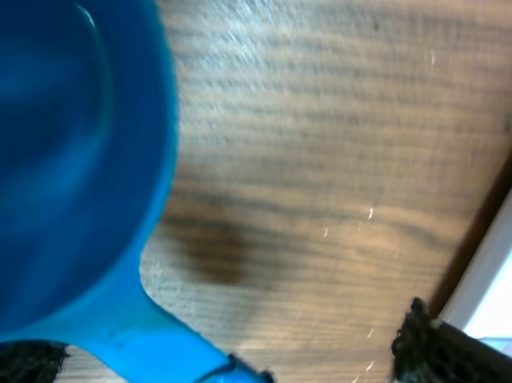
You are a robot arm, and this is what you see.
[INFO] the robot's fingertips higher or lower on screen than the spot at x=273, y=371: higher
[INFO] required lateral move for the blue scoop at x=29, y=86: left
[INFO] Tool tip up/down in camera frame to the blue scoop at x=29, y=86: up
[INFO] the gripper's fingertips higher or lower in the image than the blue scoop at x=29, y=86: lower
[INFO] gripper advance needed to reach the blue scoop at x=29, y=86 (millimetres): 24
